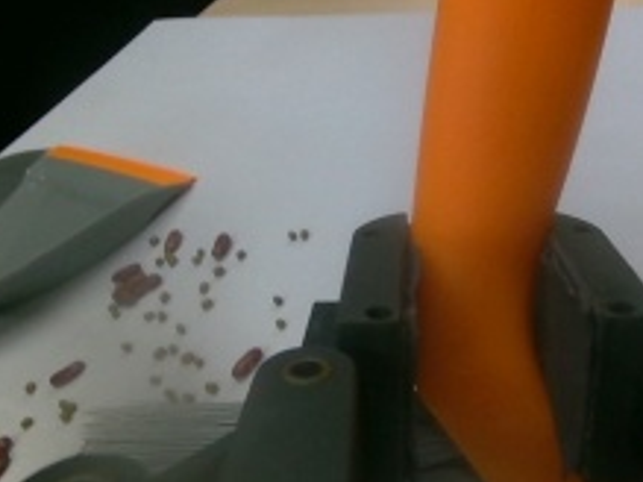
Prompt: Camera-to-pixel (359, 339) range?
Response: The picture puts pixel (359, 339) at a depth of 73 mm.

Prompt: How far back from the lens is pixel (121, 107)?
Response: The picture puts pixel (121, 107) at a depth of 532 mm.

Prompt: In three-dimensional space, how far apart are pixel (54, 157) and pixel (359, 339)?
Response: Measured in 3D, the distance from pixel (54, 157) to pixel (359, 339) is 473 mm.

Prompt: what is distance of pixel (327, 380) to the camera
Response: The depth of pixel (327, 380) is 68 mm.

